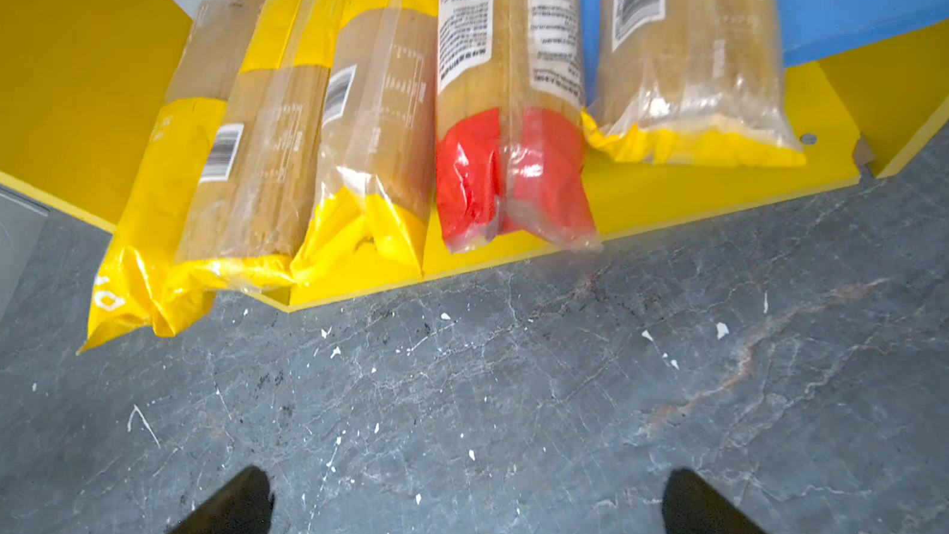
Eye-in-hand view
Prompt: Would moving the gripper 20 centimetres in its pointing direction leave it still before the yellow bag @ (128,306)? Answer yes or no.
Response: no

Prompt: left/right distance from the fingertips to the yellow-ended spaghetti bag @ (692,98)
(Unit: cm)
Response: right: 8.7 centimetres

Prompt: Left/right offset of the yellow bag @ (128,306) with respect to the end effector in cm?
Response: left: 18.7 centimetres

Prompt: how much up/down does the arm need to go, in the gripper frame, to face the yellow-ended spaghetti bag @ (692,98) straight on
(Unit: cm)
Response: up: 6.8 centimetres

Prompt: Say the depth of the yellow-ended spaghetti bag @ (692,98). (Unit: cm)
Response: about 15.4 centimetres

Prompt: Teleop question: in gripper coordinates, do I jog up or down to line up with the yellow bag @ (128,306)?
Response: down

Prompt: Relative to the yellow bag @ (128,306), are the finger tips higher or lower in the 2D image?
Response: lower

